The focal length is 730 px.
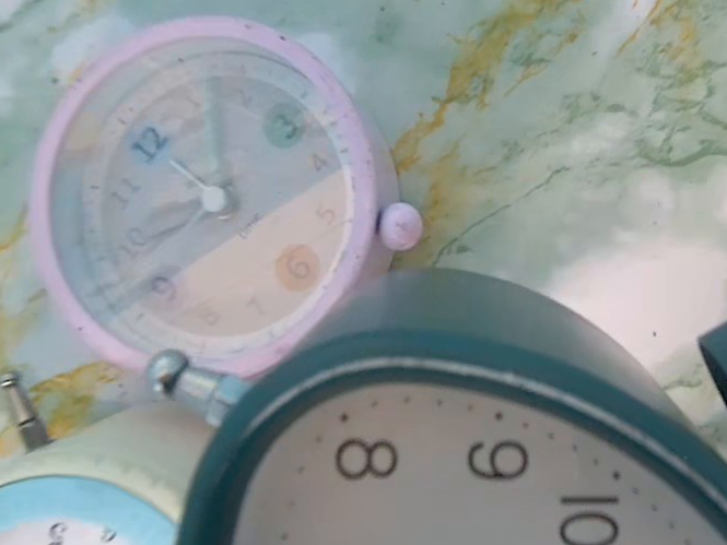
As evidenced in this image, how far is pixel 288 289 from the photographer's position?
0.614 ft

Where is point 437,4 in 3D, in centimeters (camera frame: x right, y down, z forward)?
(2.3, -7.2, 20.7)

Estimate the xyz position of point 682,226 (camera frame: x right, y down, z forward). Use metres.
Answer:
(0.090, -0.012, 0.193)

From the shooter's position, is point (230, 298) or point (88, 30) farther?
point (88, 30)

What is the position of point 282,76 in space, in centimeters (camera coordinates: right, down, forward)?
(-1.8, -4.6, 18.5)

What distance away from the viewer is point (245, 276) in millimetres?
191

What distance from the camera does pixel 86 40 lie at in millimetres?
226

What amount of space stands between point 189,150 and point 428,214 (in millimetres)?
64

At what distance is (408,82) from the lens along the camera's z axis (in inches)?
8.21

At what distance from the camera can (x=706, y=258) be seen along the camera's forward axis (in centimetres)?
19.2

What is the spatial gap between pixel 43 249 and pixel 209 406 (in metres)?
0.051

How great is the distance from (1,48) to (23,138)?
25 millimetres

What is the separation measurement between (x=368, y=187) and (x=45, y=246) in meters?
0.076

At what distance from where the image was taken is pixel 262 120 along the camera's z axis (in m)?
0.190

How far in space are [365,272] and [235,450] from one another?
10.2 cm

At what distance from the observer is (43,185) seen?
188mm

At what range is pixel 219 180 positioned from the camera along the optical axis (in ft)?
0.633

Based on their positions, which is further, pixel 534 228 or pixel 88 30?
pixel 88 30

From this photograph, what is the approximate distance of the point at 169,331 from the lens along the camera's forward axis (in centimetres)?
18.9

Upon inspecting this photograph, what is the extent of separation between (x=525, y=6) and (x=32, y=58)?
5.59 inches
